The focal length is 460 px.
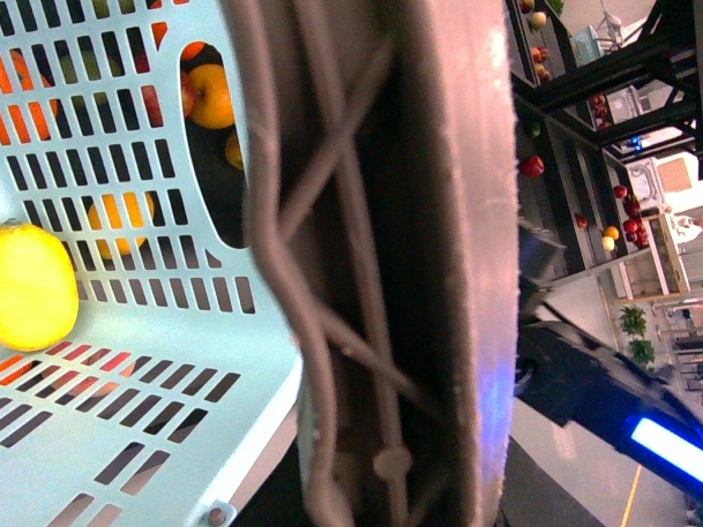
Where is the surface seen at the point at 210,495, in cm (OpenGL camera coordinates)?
(-5.9, -9.6, -18.9)

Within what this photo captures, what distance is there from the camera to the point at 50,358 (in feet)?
0.90

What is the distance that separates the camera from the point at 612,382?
0.29m

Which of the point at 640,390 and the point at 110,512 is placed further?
the point at 640,390

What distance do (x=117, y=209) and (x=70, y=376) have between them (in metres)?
0.11

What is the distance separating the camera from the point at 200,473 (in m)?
0.20

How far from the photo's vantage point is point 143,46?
241mm

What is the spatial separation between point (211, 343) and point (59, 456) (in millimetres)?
99

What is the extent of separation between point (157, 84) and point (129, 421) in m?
0.18

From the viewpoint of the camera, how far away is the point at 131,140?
255 mm

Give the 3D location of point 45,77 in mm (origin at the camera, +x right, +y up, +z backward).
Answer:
(-175, 106, -259)

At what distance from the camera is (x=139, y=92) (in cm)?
24.4

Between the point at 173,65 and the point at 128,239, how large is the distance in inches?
4.27

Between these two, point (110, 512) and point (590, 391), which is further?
point (590, 391)

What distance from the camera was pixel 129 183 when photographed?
10.44 inches

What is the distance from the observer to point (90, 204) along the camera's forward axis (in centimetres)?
28.1

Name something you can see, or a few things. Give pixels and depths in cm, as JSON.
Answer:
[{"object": "deep-yellow lemon", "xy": [23, 285], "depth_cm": 26.9}]

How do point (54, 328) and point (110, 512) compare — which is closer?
point (110, 512)
